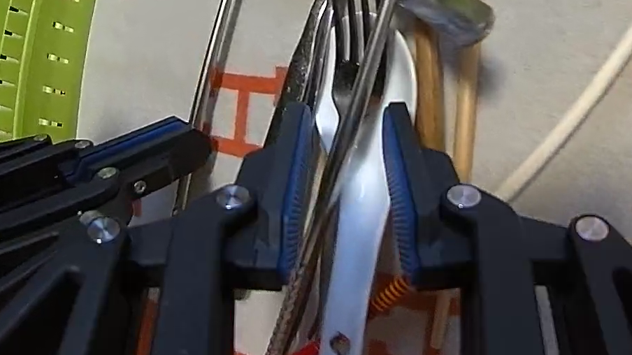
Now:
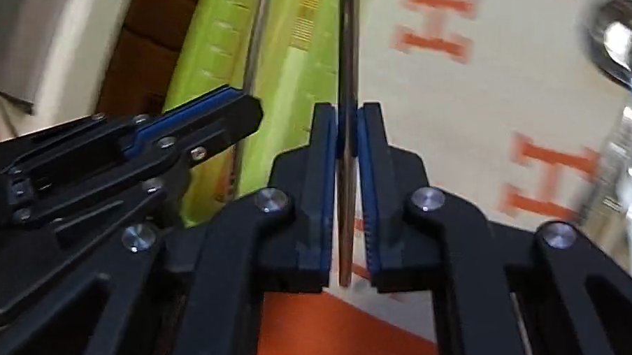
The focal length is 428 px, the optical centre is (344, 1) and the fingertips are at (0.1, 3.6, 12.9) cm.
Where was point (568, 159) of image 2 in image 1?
[257, 82]
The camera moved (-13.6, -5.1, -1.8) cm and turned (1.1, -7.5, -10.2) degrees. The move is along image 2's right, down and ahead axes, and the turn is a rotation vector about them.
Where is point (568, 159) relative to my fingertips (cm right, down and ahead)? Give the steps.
Match in image 1: (257, 82)
Lens distortion: too large to triangulate
Depth: about 19.2 cm
Right of the camera: about 11.7 cm
Down from the camera: about 8.3 cm
From the fingertips = (right, down, depth) - fingertips = (11.7, 8.3, 19.2) - (0.1, 3.6, 12.9) = (11.6, 4.7, 6.3) cm
Is that point where the fingertips would close? no
